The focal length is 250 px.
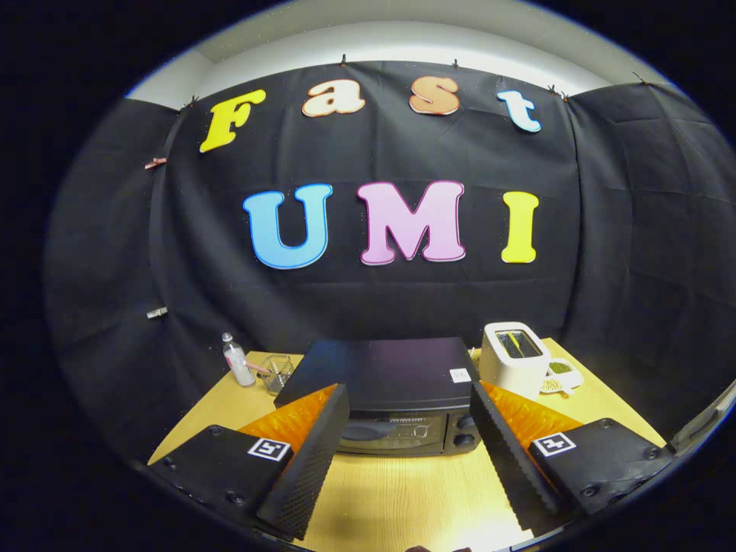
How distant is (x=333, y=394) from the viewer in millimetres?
130

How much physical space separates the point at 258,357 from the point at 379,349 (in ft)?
2.102

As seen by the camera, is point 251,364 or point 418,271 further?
point 418,271

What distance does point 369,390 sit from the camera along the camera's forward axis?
0.335 meters

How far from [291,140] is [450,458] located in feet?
3.788

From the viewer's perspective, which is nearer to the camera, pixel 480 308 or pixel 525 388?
pixel 525 388

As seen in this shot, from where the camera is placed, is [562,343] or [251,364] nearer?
[251,364]

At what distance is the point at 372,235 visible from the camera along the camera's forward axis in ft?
2.811

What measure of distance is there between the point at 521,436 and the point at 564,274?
44.26 inches

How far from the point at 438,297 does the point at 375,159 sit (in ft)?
2.017

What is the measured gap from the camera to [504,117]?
0.740m

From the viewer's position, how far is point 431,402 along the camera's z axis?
29.4 cm

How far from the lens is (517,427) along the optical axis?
0.241 feet

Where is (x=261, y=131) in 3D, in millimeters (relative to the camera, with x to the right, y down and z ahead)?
(-453, -661, 781)

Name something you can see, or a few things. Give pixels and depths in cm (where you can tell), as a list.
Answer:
- table [405, 498]
- toaster oven [397, 399]: 30.9 cm

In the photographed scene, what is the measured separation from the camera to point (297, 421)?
97 mm

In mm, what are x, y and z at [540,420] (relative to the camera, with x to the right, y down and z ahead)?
(73, 74, 73)

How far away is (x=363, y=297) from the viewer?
35.15 inches
